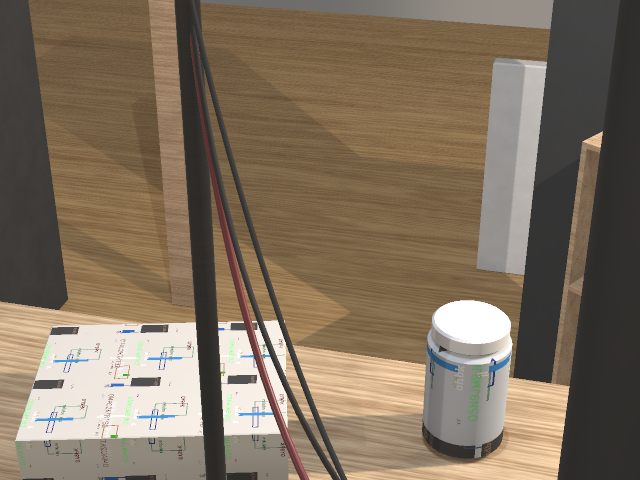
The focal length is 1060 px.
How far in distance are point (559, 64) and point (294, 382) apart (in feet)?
4.070

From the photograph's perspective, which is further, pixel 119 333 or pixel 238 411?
pixel 119 333

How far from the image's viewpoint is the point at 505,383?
87.7cm

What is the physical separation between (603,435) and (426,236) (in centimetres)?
275.6

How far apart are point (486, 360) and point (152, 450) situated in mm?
276

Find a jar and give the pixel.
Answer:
(466, 379)

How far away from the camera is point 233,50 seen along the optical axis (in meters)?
4.719

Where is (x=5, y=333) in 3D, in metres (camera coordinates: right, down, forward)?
(-0.317, 0.094, 1.071)

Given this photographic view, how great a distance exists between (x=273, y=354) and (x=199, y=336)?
12.1 centimetres

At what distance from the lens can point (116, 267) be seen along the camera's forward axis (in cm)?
303.6

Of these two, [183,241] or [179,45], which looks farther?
[183,241]

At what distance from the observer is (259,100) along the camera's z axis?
164.74 inches

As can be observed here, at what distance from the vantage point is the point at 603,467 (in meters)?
0.458

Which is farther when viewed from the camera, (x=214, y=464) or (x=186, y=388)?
(x=186, y=388)

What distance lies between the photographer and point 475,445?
888 mm

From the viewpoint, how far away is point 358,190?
3476 mm

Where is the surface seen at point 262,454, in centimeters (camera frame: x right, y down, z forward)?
(-4.6, 17.3, 85.6)

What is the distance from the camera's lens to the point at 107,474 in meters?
0.860
